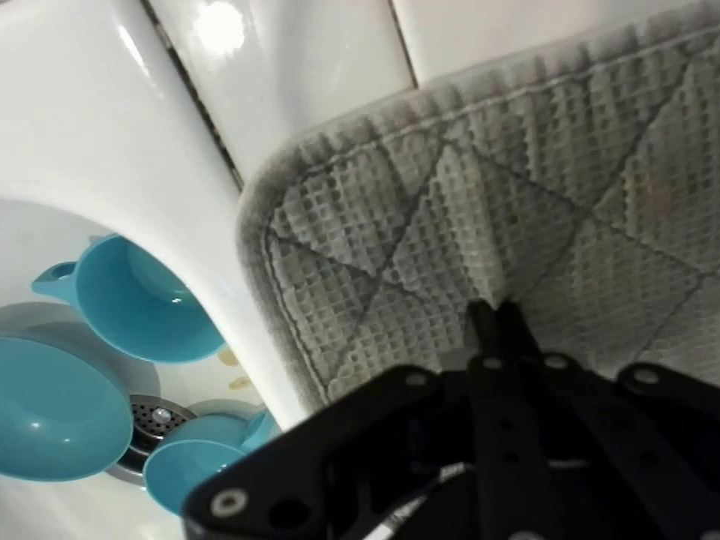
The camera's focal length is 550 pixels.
the mat at (649, 180) distance from the spot at (123, 407) ... 40.7 cm
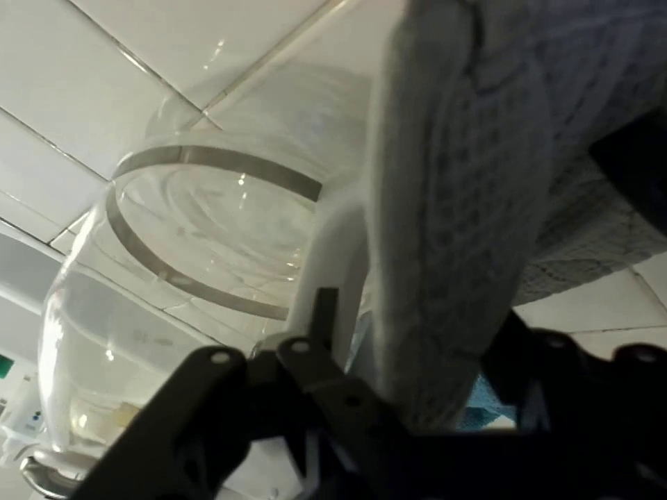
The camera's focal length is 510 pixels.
the spot at (302, 385) distance from the spot at (108, 77) ... 18.6 cm
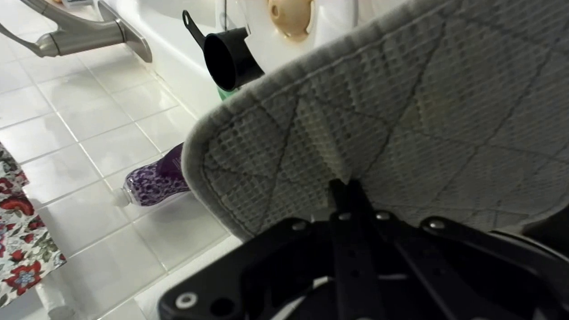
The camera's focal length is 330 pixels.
the spot at (136, 290) distance from the grey mat at (425, 132) ... 46.4 cm
